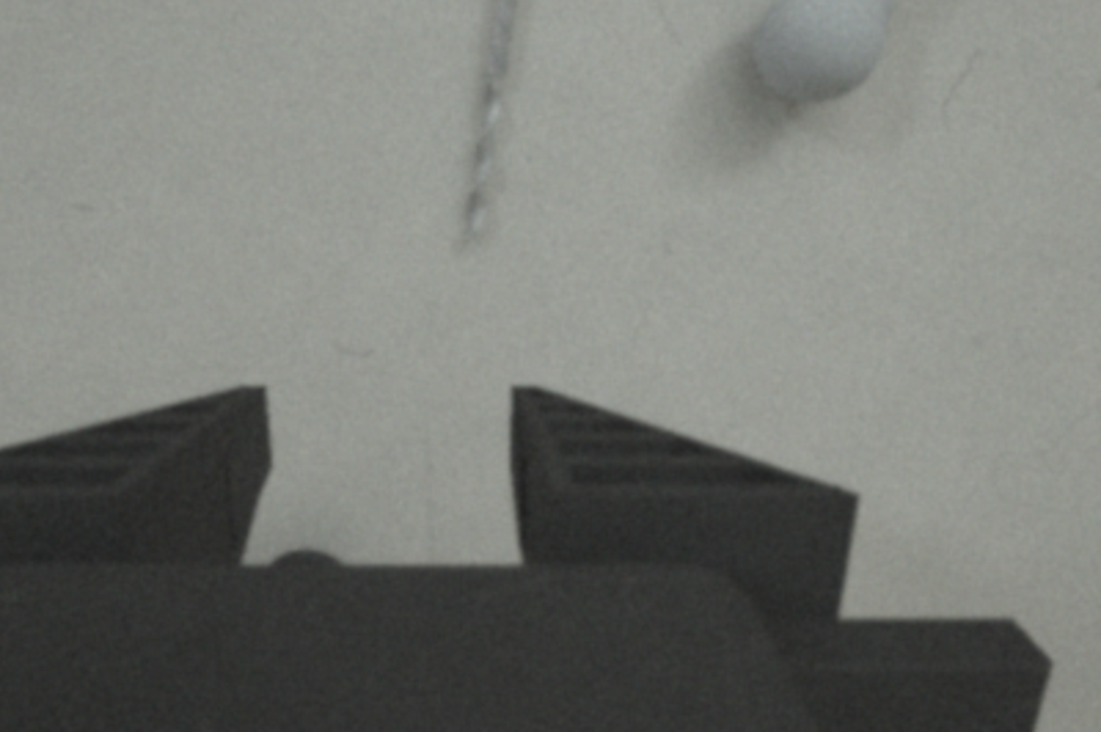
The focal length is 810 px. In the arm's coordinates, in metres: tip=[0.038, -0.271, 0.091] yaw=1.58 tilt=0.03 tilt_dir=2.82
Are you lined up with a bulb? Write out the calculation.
Bulb: at (846, 4)
Spot straight below the gripper: (406, 319)
Gap right in the picture ≈ 0.073 m
Gap up in the picture ≈ 0.058 m
Picture right, in the arm's axes = (cos(yaw), sin(yaw)) = (cos(1.58), sin(1.58)) = (-0.009, 1.000)
Picture up, in the arm's axes = (-sin(yaw), cos(yaw)) = (-1.000, -0.009)
Move = gap right × picture right + gap up × picture up = 0.073 × (-0.009, 1.000) + 0.058 × (-1.000, -0.009) = (-0.059, 0.072) m
Goal = tip + move = (0.038, -0.271) + (-0.059, 0.072) = (-0.021, -0.199) m
Distance to move = √((-0.059)² + 0.072²) = 0.093 m
Lined up (within 0.02 m)? 0.093 ≥ 0.02, so no
